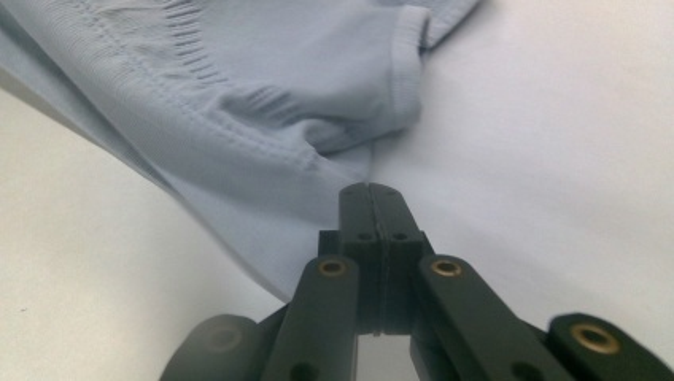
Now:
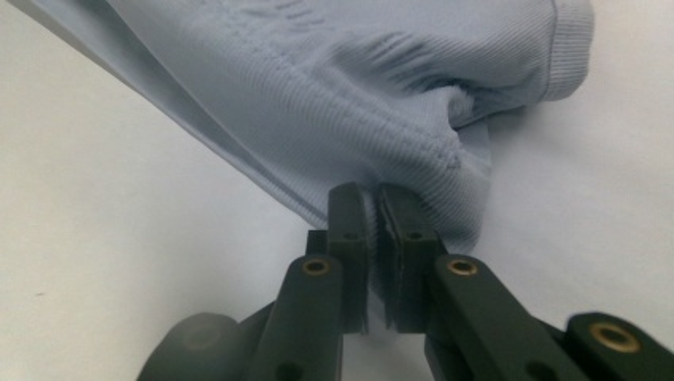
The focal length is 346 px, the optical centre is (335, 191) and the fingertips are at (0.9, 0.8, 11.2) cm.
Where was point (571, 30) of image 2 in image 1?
[403, 76]
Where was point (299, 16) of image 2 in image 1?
[208, 77]
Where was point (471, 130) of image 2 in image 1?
[353, 151]
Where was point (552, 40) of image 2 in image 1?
[390, 83]
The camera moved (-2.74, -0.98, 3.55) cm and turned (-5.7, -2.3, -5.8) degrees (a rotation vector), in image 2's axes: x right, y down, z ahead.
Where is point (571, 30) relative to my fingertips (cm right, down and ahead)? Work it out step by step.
Match in image 1: (403, 76)
Lens distortion: small
Corrected for the turn = (403, 76) rotated by (5.7, 2.3, 5.8) degrees = (434, 44)
Shift in x = 434 − 571 = -137 px
Pixels from centre = 434 − 335 = 99 px
Depth = (focal length × move right − pixels from centre × move ahead) ÷ shift = (346 × (-2.74) − 99 × 3.55) ÷ (-137) = (-948.04 − 351.45) ÷ (-137) = -1299.49 ÷ (-137) = 9.5 cm
Right of the camera = (x − centre x) × depth ÷ focal length = (571 − 335) × 9.5 ÷ 346 = 6.5 cm
Down from the camera = (y − centre y) × depth ÷ focal length = (30 − 191) × 9.5 ÷ 346 = -4.4 cm
Offset = (right, down, depth) − fingertips = (6.5, -4.4, 9.5) − (0.9, 0.8, 11.2) = (5.6, -5.2, -1.7) cm
Would the fingertips close on that exact spot? no
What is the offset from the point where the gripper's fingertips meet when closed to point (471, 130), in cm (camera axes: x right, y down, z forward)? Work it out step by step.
Match in image 1: (353, 151)
Lens distortion: small
Corrected for the turn = (353, 151) rotated by (5.7, 2.3, 5.8) degrees = (373, 118)
Shift in x = 373 − 471 = -98 px
Pixels from centre = 373 − 335 = 38 px
Depth = (focal length × move right − pixels from centre × move ahead) ÷ shift = (346 × (-2.74) − 38 × 3.55) ÷ (-98) = (-948.04 − 134.9) ÷ (-98) = -1082.94 ÷ (-98) = 11.1 cm
Right of the camera = (x − centre x) × depth ÷ focal length = (471 − 335) × 11.1 ÷ 346 = 4.4 cm
Down from the camera = (y − centre y) × depth ÷ focal length = (130 − 191) × 11.1 ÷ 346 = -2.0 cm
Offset = (right, down, depth) − fingertips = (4.4, -2.0, 11.1) − (0.9, 0.8, 11.2) = (3.5, -2.8, -0.1) cm
Would the fingertips close on that exact spot? no
